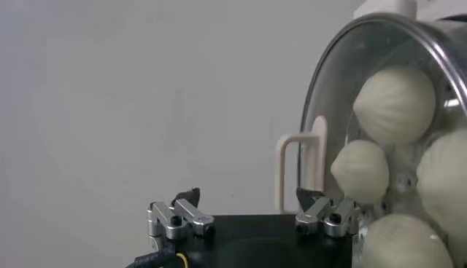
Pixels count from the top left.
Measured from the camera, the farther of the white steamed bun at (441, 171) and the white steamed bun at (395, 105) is the white steamed bun at (395, 105).
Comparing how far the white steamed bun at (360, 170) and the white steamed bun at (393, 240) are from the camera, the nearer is the white steamed bun at (393, 240).
